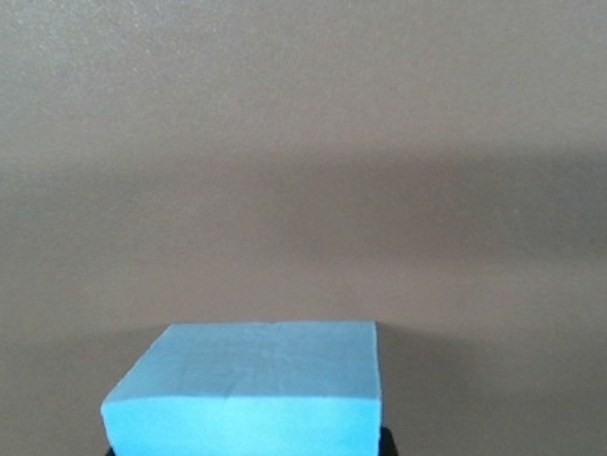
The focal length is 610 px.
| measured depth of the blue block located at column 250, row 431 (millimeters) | 129 |
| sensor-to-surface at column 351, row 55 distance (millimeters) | 168 |
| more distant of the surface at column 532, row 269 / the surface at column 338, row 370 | surface at column 532, row 269 |
